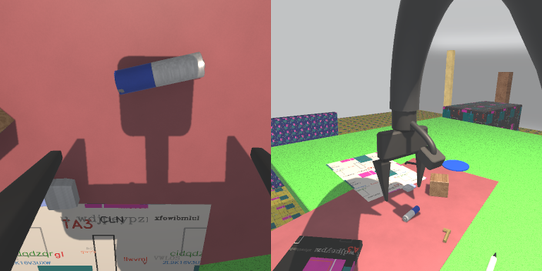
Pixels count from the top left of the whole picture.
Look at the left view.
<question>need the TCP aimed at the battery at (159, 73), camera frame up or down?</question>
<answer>up</answer>
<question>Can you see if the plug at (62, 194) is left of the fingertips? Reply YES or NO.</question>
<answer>YES</answer>
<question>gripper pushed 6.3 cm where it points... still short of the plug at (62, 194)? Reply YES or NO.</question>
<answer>NO</answer>
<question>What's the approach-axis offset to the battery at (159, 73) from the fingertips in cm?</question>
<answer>about 3.0 cm</answer>
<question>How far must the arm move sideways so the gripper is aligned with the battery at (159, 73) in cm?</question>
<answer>0.2 cm right</answer>
